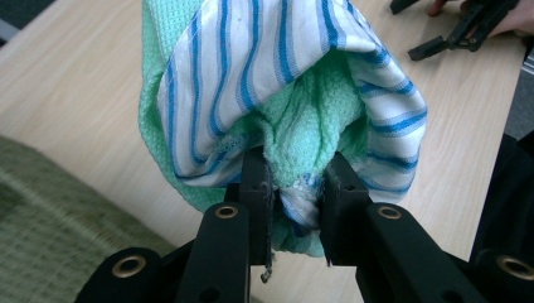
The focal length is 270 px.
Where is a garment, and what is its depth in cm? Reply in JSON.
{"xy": [281, 78], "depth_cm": 7.5}
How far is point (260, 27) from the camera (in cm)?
8.1
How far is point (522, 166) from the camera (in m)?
0.410
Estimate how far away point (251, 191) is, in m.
0.077
